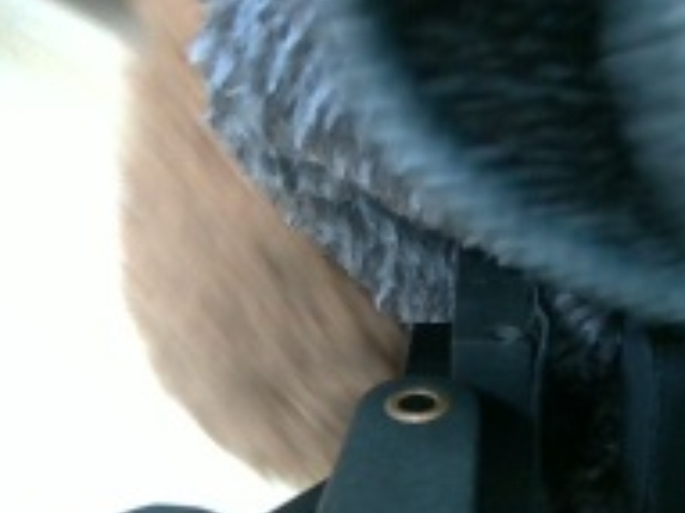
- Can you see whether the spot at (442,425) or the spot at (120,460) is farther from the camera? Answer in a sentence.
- Measured from the camera, the farther of the spot at (442,425) and the spot at (120,460) is the spot at (120,460).
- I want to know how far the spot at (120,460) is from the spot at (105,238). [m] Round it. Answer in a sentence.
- The estimated distance from the spot at (105,238) to the spot at (120,460) is 0.05 metres.
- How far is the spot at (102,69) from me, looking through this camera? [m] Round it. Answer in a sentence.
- In camera coordinates, the spot at (102,69) has a depth of 0.20 metres.
